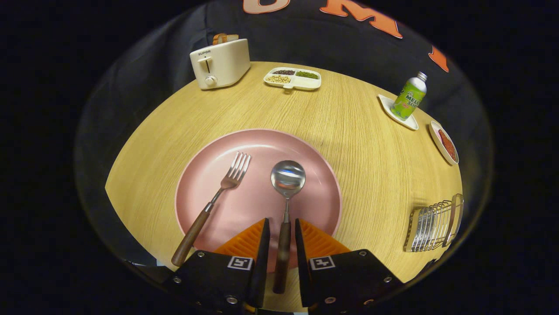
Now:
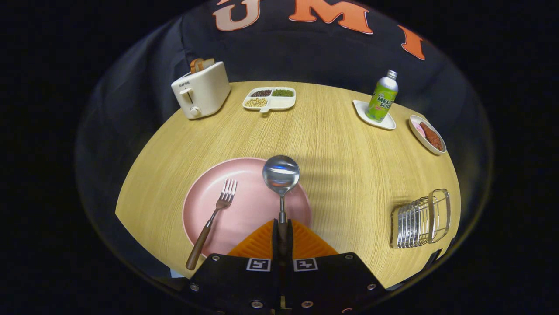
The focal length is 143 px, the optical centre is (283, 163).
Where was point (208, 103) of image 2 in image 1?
[225, 74]
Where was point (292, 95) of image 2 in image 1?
[317, 78]
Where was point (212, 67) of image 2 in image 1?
[236, 41]
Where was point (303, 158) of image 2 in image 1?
[329, 140]
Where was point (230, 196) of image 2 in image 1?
[241, 173]
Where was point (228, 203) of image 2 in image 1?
[237, 182]
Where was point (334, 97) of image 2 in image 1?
[359, 89]
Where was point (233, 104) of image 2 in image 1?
[252, 79]
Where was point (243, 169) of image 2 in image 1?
[259, 143]
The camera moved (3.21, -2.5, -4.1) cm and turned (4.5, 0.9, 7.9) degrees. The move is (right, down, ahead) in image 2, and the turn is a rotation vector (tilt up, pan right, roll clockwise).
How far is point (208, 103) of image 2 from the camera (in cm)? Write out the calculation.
In image 1: (225, 74)
Lens distortion: too large to triangulate
Depth ≈ 34.7 cm
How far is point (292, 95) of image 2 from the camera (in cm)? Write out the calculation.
In image 1: (317, 78)
Lens distortion: too large to triangulate
Depth ≈ 42.2 cm
